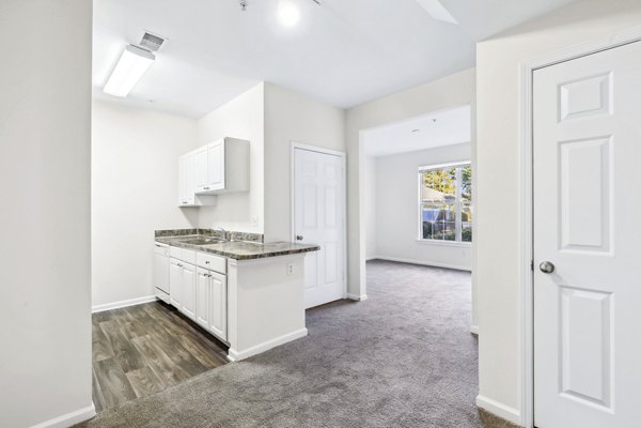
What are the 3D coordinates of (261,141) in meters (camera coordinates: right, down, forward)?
(-0.70, -0.85, 3.52)

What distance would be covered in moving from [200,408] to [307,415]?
28.0 inches

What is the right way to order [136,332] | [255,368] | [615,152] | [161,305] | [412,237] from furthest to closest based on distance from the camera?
[412,237] > [161,305] > [136,332] > [255,368] > [615,152]

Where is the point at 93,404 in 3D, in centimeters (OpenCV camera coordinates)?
(-146, 123, 191)

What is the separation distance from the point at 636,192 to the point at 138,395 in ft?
10.5

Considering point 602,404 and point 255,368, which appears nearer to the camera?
point 602,404

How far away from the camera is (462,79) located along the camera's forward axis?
326 cm

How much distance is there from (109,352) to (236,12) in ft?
10.4

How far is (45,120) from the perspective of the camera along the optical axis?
175 cm

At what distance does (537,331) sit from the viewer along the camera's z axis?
1716mm

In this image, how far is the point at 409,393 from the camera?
211 centimetres

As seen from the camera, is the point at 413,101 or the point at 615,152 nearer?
the point at 615,152

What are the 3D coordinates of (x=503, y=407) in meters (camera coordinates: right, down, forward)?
(1.13, 1.19, 1.83)

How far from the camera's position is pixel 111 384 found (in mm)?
2250

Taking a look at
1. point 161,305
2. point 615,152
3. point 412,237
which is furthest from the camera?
point 412,237

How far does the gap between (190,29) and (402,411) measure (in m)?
3.30

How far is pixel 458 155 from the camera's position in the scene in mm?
6613

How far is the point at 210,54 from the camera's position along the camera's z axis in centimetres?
290

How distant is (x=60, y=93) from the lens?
1.80 m

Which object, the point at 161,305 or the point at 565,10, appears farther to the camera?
the point at 161,305

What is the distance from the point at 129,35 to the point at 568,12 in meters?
3.17

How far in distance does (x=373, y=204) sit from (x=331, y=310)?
4710 mm

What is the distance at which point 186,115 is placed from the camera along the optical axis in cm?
467
